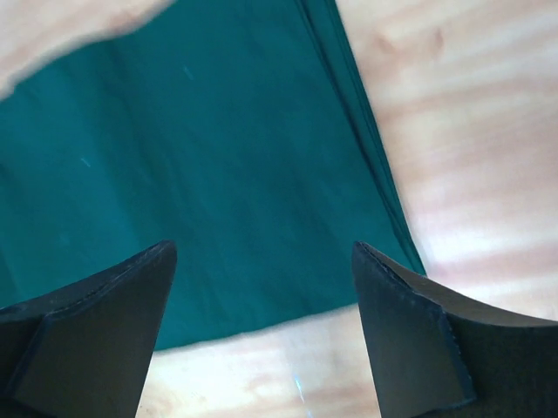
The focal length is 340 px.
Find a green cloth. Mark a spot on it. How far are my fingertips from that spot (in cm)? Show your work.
Where the fingertips would meet: at (261, 251), depth ≈ 14.9 cm
Green cloth: at (214, 130), depth ≈ 30.6 cm
Forward = object depth - fingertip depth = 30.6 - 14.9 = 15.7 cm
Right of the fingertips ≈ -5.0 cm
Down from the fingertips ≈ -8.9 cm
Total distance = sqrt(forward^2 + right^2 + down^2) = sqrt(15.7^2 + (-5.0)^2 + (-8.9)^2) = 18.7 cm
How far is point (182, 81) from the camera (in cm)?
31.0
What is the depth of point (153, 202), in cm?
32.4
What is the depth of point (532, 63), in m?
0.228
